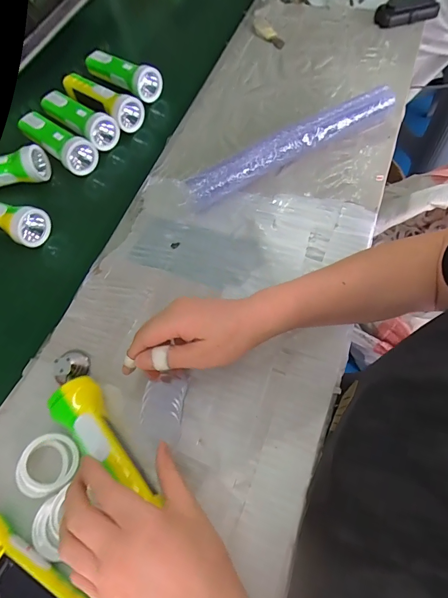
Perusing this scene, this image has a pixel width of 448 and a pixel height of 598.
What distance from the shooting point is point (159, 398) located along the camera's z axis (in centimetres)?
38.6

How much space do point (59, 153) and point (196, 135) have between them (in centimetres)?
19.4

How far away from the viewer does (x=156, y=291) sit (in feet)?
1.442

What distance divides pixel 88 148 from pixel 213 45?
1.702 ft

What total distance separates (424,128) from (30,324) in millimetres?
1578

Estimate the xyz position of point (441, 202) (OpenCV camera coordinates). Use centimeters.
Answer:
(39.3, -17.5, 64.8)

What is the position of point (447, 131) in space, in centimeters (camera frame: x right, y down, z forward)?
(71.2, -53.4, 114.1)

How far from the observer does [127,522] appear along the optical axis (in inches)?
9.93

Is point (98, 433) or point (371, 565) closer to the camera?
point (371, 565)

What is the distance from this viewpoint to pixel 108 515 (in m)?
0.264

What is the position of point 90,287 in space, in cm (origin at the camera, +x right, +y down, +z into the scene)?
(-16.6, -1.5, 44.7)

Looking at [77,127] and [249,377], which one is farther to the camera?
[77,127]

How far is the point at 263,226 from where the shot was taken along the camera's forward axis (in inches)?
18.73

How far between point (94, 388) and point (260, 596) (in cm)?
24.3

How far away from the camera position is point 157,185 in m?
0.504

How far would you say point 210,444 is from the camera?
36.8 cm

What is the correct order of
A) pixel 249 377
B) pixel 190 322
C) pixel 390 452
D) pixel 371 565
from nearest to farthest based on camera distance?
1. pixel 371 565
2. pixel 390 452
3. pixel 190 322
4. pixel 249 377

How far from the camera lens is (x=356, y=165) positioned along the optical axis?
0.510 metres

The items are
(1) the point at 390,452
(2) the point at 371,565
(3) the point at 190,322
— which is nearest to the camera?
(2) the point at 371,565

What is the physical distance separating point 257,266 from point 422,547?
12.98 inches

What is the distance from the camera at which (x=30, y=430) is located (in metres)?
0.380

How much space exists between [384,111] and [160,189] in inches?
13.43

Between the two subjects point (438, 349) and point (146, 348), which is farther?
point (146, 348)
